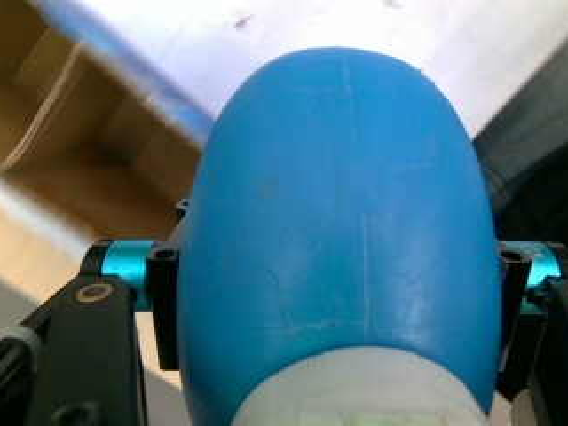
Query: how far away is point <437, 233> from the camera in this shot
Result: Around 6.7cm.
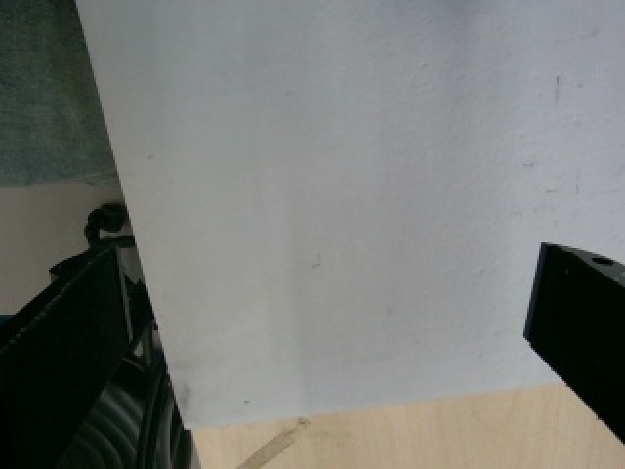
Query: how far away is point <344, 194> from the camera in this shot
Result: Around 23.5cm.
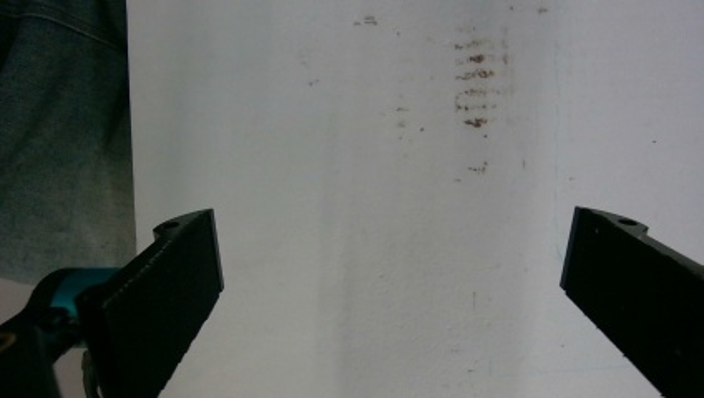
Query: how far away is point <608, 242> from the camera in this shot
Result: Around 8.3cm.
